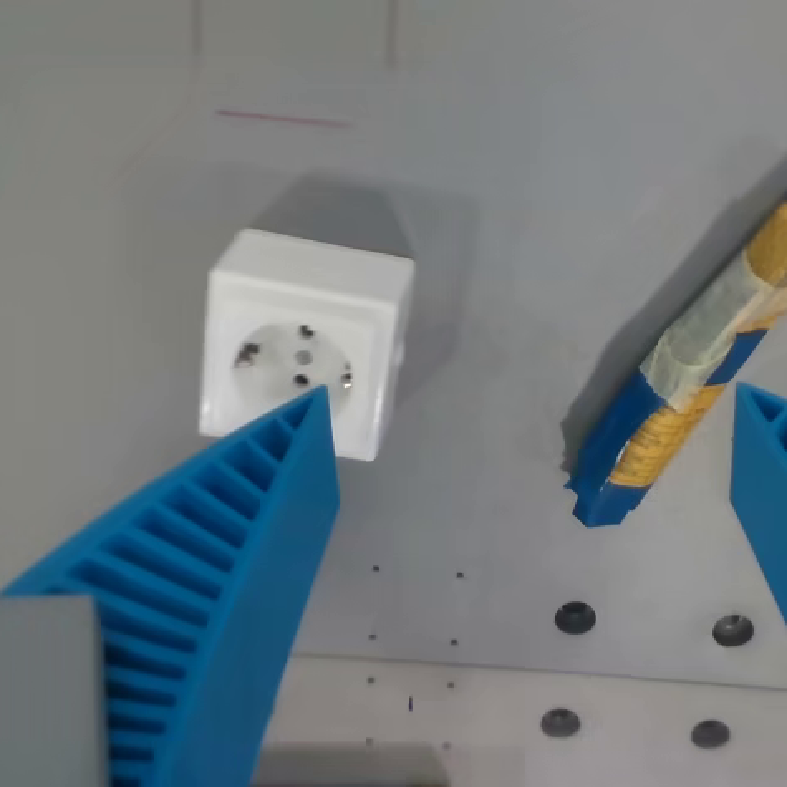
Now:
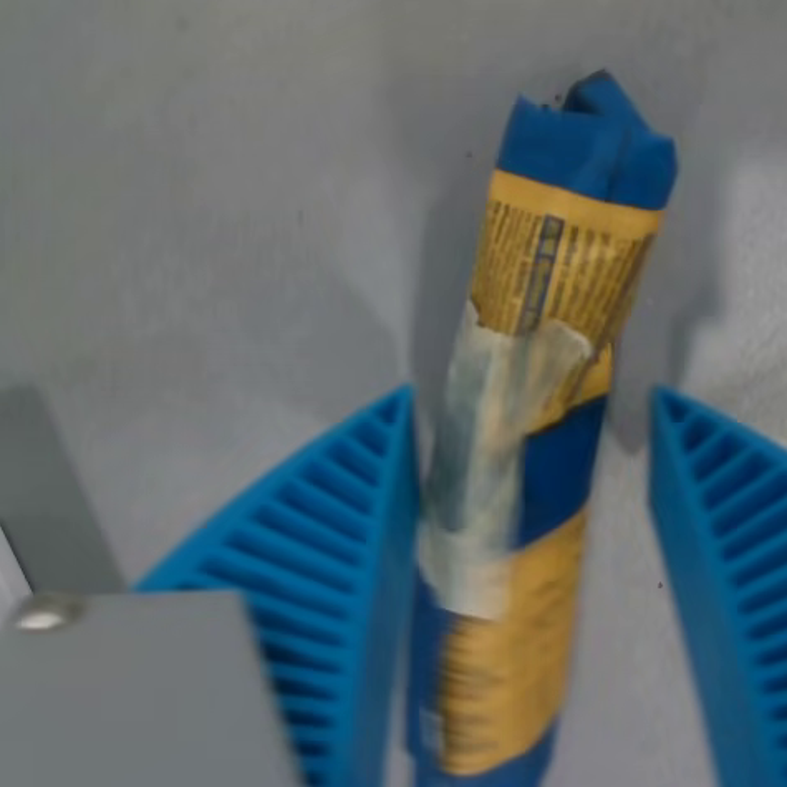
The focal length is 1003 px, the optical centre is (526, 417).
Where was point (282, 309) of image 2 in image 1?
[632, 213]
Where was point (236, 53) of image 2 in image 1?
[689, 84]
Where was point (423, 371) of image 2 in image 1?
[680, 276]
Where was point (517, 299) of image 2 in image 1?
[783, 271]
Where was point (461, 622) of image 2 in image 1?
[664, 408]
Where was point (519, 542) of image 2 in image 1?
[706, 383]
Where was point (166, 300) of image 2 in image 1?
[578, 182]
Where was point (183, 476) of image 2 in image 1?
[527, 274]
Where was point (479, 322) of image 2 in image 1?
[753, 272]
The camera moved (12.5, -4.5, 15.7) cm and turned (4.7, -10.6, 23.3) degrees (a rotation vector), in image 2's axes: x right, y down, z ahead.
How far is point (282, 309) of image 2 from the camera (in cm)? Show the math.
Same point in image 1: (632, 213)
Lens distortion: small
Corrected for the turn = (632, 213) rotated by (-4.7, 10.6, -23.3) degrees = (742, 228)
Parallax in x = 742 - 282 = 460 px
Pixels from centre = 742 - 526 = 216 px
Depth = (focal length * move right - pixels from centre * move ahead) / parallax = (1003 * 12.5 - 216 * 15.7) / 460 = (12537.5 - 3391.2) / 460 = 9146.3 / 460 = 19.9 cm
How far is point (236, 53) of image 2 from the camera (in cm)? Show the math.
Same point in image 1: (689, 84)
Lens distortion: small
Corrected for the turn = (689, 84) rotated by (-4.7, 10.6, -23.3) degrees = (742, 87)
Parallax in x = 742 - 236 = 506 px
Pixels from centre = 742 - 526 = 216 px
Depth = (focal length * move right - pixels from centre * move ahead) / parallax = (1003 * 12.5 - 216 * 15.7) / 506 = (12537.5 - 3391.2) / 506 = 9146.3 / 506 = 18.1 cm
